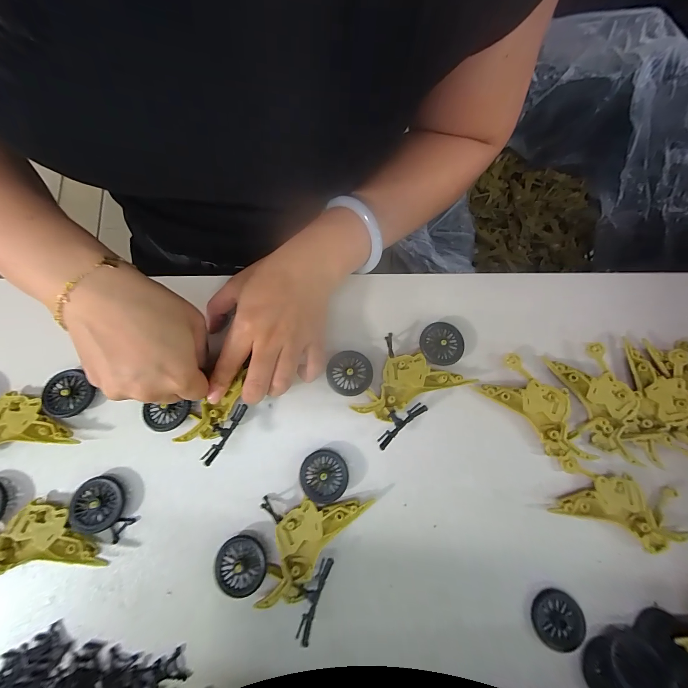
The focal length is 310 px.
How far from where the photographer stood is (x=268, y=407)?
25.9cm

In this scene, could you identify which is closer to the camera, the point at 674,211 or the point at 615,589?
the point at 615,589

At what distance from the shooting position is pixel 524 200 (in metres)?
0.675

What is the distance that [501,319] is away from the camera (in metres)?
0.283

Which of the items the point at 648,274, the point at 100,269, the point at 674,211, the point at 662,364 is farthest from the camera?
the point at 674,211

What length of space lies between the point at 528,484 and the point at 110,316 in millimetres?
324

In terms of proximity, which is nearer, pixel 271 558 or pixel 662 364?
pixel 271 558

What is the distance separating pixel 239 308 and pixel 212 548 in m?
0.183

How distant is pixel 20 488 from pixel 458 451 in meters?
0.346

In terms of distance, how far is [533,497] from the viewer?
0.251 meters

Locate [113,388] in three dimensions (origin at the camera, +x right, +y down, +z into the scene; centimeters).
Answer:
(-14.3, 2.7, 19.4)

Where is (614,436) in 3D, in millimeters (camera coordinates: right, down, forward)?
(217, 74, 249)

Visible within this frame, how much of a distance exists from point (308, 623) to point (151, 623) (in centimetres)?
11.7

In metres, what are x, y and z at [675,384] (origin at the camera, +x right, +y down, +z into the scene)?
(0.269, 0.033, 0.253)

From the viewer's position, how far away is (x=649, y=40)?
0.477 meters

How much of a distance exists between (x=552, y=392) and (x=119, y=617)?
0.369 metres

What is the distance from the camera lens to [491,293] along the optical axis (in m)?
0.288

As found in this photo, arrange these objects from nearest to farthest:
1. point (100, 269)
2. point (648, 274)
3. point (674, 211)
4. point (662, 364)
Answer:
point (100, 269), point (662, 364), point (648, 274), point (674, 211)

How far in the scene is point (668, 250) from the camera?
0.492m

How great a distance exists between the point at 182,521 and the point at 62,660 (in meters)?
0.111

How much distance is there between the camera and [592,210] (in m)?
0.661

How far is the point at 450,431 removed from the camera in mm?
256
